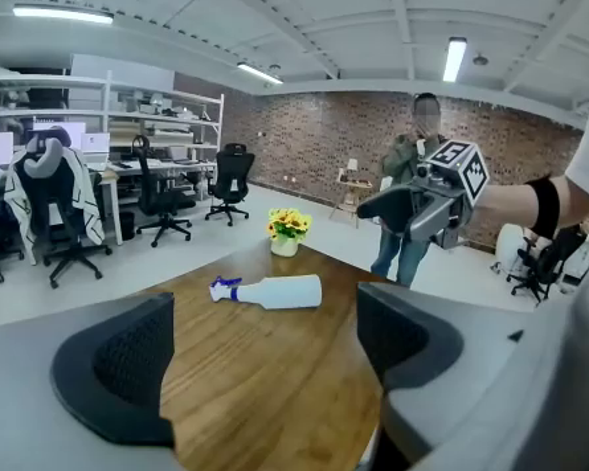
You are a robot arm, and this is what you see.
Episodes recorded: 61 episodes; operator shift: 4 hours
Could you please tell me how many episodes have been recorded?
61 episodes
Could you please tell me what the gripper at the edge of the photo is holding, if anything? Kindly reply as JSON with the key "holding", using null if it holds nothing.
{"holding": null}
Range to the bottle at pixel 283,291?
50 cm
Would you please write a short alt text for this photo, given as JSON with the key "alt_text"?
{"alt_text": "A gripper's view of a table in a bright office, with desks, shelves and a brick wall in the background."}
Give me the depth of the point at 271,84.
374 cm
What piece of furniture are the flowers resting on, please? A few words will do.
On the wooden table
